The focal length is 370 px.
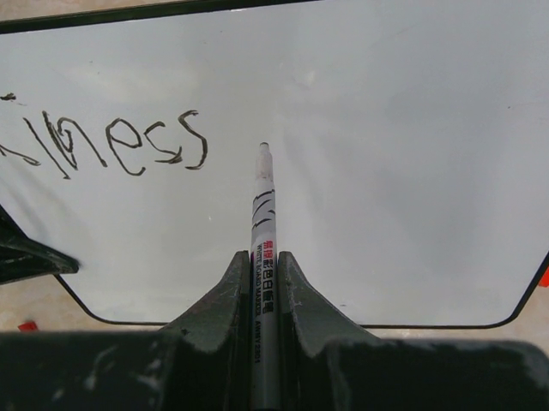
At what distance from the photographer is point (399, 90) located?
0.197 meters

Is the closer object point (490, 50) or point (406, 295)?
point (490, 50)

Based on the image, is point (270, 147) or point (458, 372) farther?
point (270, 147)

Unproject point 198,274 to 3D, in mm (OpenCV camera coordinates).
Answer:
(-66, 60, 323)

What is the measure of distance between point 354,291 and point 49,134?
26.0cm

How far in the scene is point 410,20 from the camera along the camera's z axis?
17.5 centimetres

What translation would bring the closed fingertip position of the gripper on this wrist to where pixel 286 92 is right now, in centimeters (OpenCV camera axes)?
(0.9, -8.4, 5.4)

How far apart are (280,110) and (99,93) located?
10.5cm

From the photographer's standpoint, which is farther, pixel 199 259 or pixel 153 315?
pixel 153 315

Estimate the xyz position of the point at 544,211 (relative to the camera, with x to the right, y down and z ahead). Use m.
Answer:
(0.180, 0.004, 0.243)

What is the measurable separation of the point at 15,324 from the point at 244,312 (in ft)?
1.537

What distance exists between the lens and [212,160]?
239 mm

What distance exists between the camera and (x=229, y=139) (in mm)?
227

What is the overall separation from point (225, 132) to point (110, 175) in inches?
3.60

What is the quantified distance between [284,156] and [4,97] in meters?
0.171

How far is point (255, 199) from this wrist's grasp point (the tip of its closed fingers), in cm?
2.7

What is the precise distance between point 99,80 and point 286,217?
0.145 meters

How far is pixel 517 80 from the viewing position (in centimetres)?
18.8

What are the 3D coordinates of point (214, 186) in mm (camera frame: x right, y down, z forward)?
(-41, -13, 253)

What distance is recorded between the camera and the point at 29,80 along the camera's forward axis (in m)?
0.212

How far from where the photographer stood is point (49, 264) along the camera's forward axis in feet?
1.041

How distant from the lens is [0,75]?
21.2 centimetres

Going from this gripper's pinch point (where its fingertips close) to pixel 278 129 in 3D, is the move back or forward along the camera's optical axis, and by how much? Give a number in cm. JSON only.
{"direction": "forward", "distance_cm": 7.1}

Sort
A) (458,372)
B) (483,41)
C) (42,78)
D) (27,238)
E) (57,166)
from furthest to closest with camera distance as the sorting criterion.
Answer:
(27,238) > (57,166) > (42,78) > (483,41) > (458,372)

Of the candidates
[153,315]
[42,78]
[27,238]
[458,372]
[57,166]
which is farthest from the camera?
[153,315]

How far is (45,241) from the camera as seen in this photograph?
1.014 ft

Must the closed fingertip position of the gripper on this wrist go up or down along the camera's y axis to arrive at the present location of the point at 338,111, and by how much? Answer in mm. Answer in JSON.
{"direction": "up", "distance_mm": 74}
